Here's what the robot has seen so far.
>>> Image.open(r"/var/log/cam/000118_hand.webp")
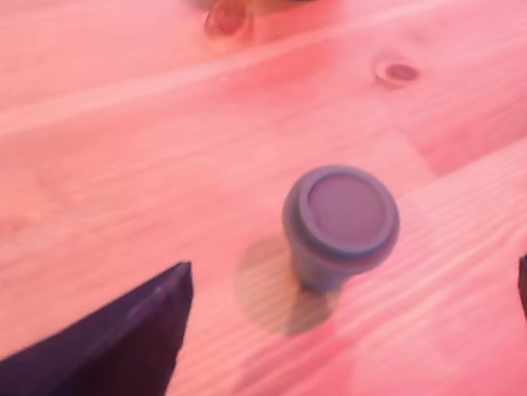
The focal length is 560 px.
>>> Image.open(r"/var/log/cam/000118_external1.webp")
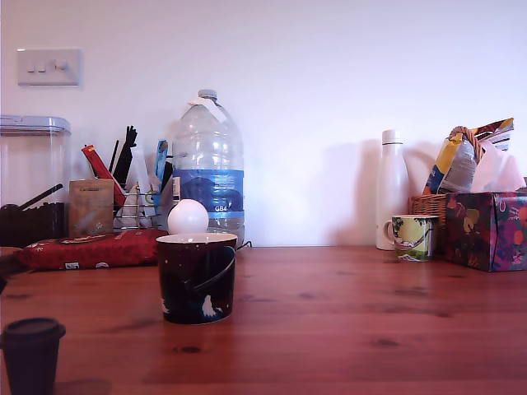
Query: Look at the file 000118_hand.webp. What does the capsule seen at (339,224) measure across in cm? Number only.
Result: 3.5
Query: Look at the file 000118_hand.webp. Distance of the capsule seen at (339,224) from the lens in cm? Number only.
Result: 16.4
